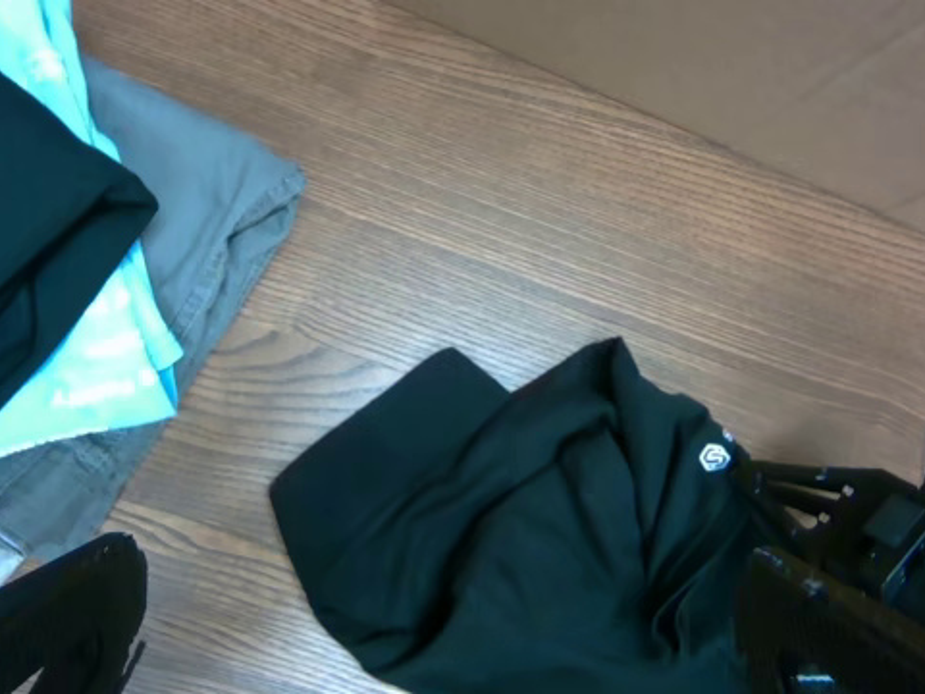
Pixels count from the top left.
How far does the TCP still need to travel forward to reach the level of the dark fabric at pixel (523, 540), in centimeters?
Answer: About 22 cm
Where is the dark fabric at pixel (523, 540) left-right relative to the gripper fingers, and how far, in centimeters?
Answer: Right: 5 cm
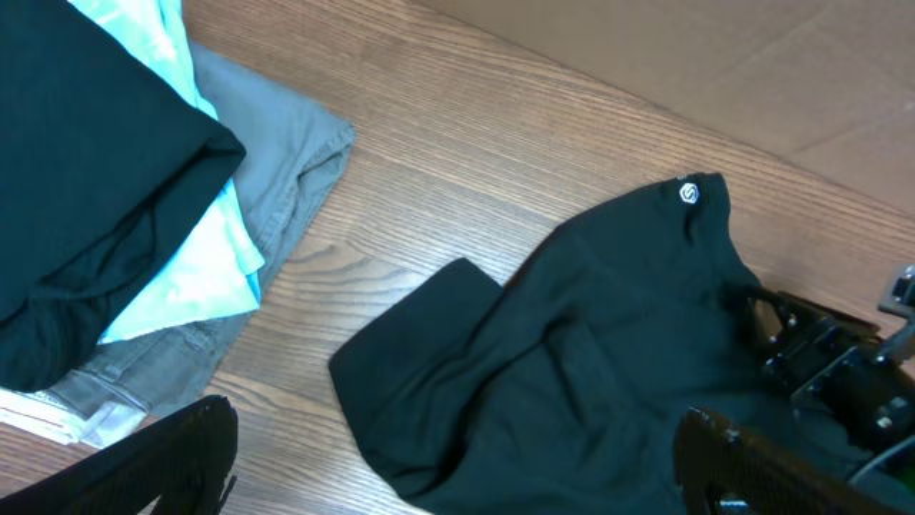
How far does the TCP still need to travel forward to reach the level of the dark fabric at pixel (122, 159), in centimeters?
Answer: About 18 cm
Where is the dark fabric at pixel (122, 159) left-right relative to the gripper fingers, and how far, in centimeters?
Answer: Left: 18 cm
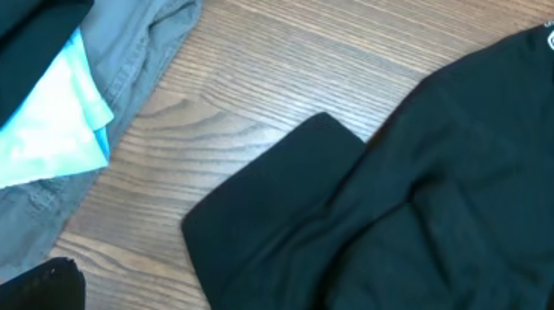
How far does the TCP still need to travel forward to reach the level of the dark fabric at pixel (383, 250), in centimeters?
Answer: About 23 cm
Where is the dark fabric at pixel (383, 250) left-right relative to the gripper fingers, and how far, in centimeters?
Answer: Right: 5 cm
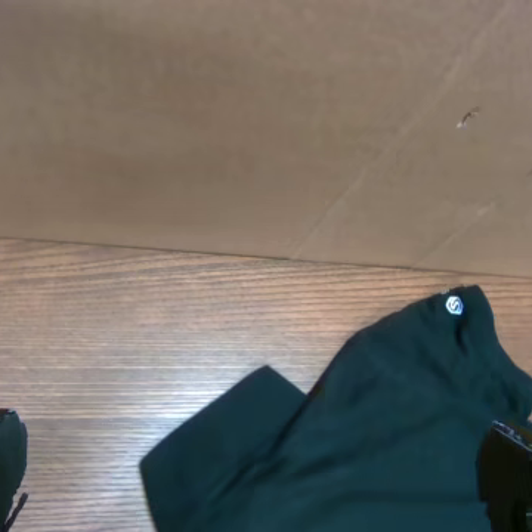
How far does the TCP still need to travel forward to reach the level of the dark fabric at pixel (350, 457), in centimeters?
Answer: About 24 cm
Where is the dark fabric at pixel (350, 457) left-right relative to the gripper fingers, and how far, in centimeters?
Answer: Right: 9 cm
